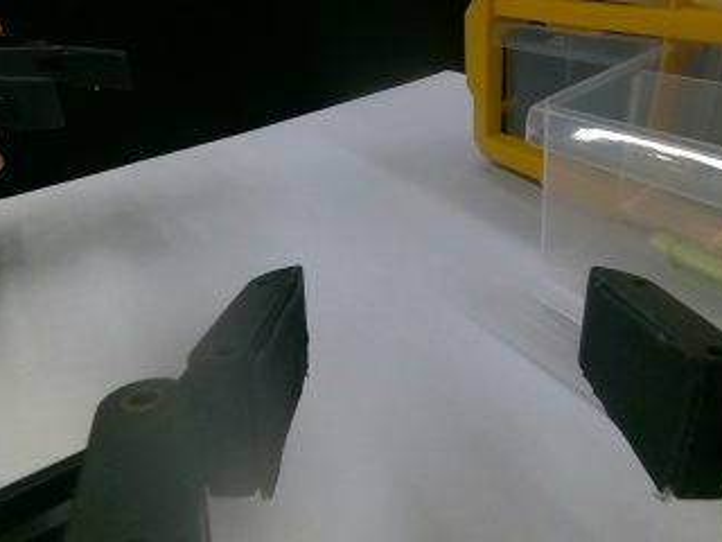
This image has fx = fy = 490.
Is the surface at <529, 516> more than 0.3 m from where the picture was taken? (Y/N)
N
Would you say the surface at <326, 450> sits under 0.3 m away from the camera? (Y/N)
Y
So how far away from us is the surface at <644, 136> in this picture?
Approximately 0.155 m
What distance separates the surface at <156, 299> from the camera?
Approximately 0.295 m
How far off is the surface at <323, 342> from the surface at <156, 299>?
Approximately 0.113 m
Ranking the surface at <323, 342> and the surface at <247, 342> by distance from the camera, which comes out farther?
The surface at <323, 342>
camera to the surface at <689, 100> distance pls
Approximately 0.235 m
